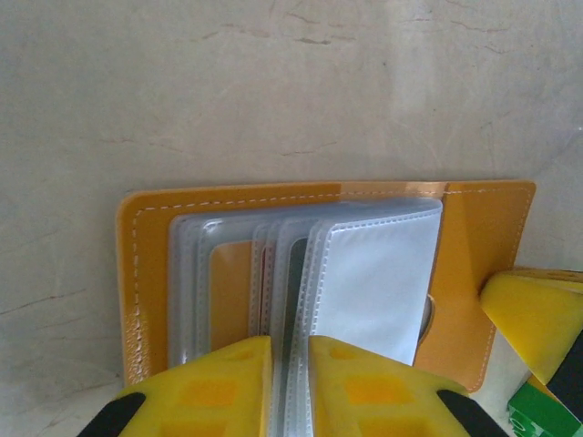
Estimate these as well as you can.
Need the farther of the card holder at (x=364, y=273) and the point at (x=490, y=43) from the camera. point at (x=490, y=43)
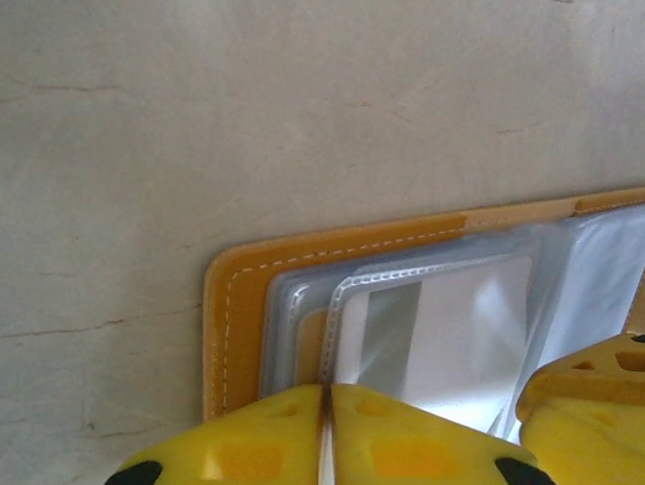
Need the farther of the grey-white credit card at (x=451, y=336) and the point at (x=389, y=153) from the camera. grey-white credit card at (x=451, y=336)
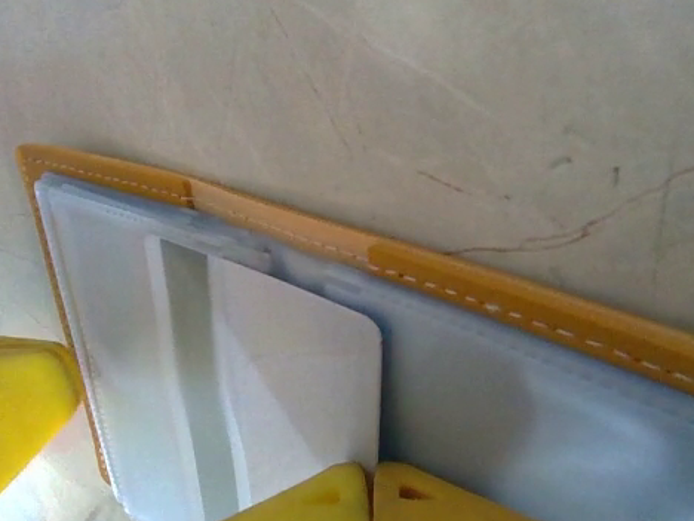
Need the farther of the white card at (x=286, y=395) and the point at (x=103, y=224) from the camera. point at (x=103, y=224)
